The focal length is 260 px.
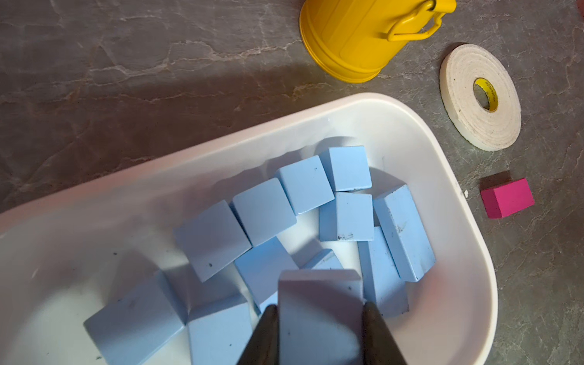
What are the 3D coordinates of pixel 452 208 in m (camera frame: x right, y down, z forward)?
(0.109, 0.017, 0.167)

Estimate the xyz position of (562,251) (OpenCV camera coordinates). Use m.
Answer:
(0.321, 0.077, 0.281)

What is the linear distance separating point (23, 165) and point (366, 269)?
0.21 meters

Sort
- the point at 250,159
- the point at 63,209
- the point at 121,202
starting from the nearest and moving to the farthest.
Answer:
the point at 63,209 → the point at 121,202 → the point at 250,159

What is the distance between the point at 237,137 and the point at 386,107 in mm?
96

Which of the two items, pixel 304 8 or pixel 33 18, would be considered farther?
pixel 304 8

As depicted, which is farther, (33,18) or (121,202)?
(33,18)

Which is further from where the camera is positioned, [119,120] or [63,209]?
[119,120]

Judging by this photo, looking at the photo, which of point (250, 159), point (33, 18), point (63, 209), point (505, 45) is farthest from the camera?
point (505, 45)

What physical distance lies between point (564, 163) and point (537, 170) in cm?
6.9

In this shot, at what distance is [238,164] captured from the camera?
0.15 metres

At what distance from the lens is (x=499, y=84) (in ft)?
0.94

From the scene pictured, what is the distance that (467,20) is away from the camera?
30.9 centimetres

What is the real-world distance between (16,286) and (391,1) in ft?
0.75

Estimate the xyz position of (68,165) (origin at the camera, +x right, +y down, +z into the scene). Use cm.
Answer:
(-12.3, -1.0, 16.0)

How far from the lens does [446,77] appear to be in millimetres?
260

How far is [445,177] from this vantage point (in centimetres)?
16.4

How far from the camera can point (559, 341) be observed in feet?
0.83

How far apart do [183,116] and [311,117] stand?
3.72 inches

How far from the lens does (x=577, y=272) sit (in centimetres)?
28.2

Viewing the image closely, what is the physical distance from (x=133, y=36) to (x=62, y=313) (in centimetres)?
15.8

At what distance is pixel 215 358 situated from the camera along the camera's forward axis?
0.14m

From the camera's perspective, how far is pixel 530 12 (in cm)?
36.5
